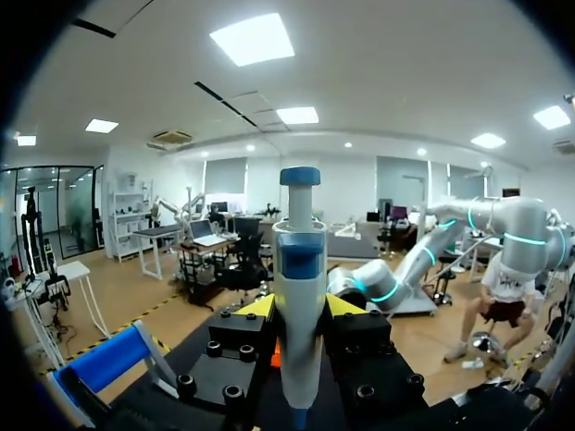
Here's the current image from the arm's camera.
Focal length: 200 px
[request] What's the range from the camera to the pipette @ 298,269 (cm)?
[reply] 7.8 centimeters
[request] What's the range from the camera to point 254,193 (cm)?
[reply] 556.1 centimeters
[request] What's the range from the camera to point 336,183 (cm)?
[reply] 505.7 centimeters
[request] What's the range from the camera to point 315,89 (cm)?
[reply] 203.8 centimeters
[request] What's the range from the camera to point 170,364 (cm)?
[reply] 41.3 centimeters
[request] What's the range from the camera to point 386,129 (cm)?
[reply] 309.5 centimeters
